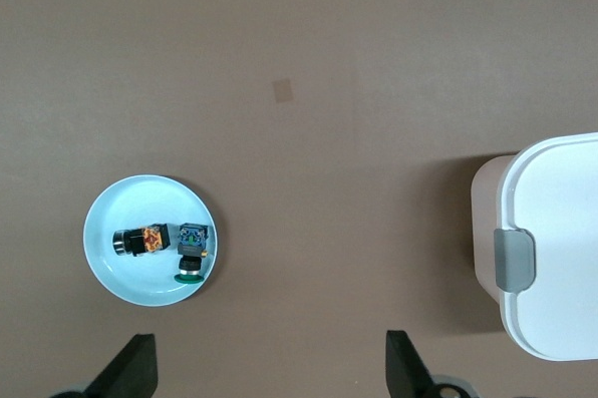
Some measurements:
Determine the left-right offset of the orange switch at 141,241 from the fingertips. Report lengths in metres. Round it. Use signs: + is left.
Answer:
0.20
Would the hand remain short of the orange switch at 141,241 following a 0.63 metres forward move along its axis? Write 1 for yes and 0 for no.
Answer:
0
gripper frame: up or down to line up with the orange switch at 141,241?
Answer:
down
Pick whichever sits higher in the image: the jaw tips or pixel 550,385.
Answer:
the jaw tips
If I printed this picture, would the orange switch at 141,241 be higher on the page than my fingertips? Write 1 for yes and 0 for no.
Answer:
1
